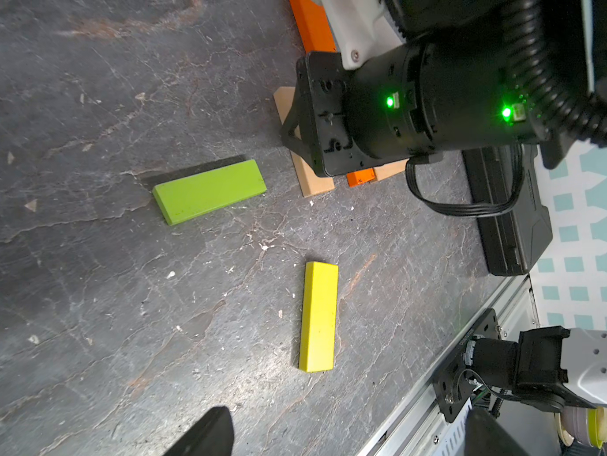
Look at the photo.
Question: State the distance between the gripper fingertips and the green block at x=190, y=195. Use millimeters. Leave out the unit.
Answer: 174

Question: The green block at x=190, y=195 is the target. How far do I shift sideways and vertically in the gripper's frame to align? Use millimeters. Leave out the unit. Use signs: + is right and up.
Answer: [-105, 32]

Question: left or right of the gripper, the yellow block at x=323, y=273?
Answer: left

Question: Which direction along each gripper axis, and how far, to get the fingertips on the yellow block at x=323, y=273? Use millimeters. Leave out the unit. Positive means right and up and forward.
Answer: [-20, -45, 171]

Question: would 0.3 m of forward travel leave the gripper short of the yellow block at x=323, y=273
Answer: nope

